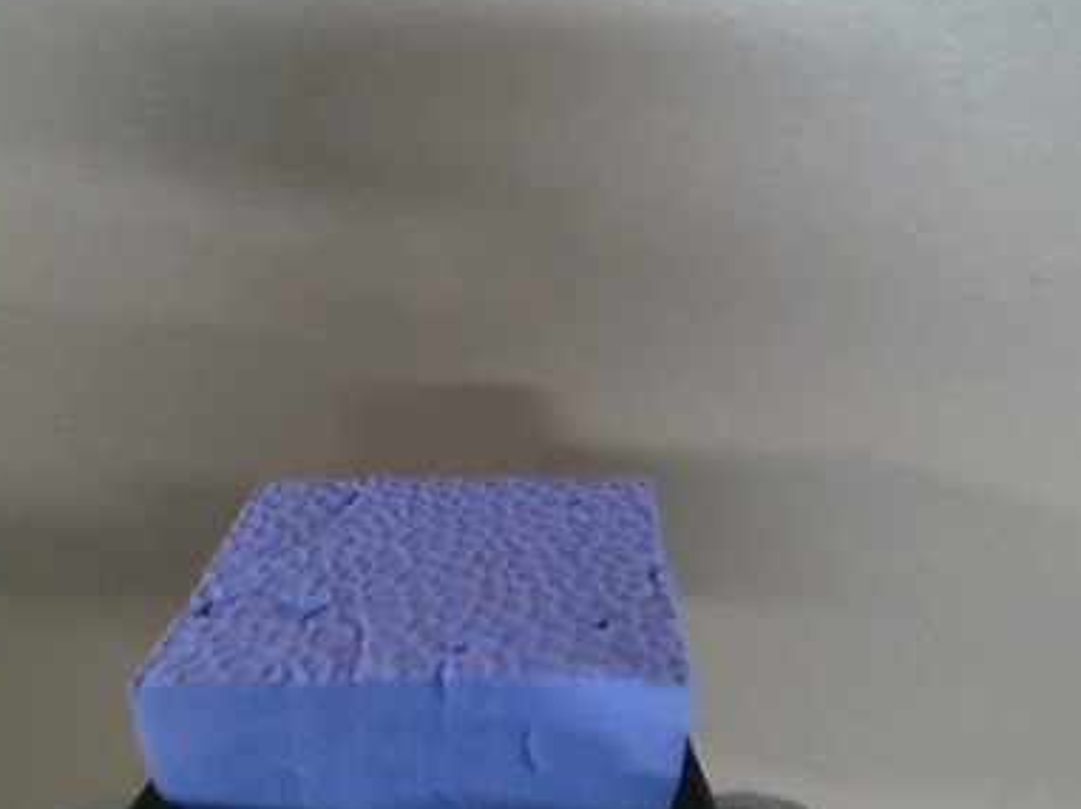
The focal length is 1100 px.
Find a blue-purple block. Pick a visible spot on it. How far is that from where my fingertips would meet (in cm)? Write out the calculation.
Where the fingertips would meet: at (442, 728), depth ≈ 16.4 cm
Blue-purple block: at (415, 694), depth ≈ 11.6 cm
Forward = object depth - fingertip depth = 11.6 - 16.4 = -4.8 cm
Right of the fingertips ≈ 0.0 cm
Down from the fingertips ≈ -2.1 cm
Straight-line distance = √(forward² + right² + down²) = √((-4.8)² + 0.0² + (-2.1)²) = 5.2 cm
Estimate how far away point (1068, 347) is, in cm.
20.7
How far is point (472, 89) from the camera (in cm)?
20.3
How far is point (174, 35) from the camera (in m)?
0.205
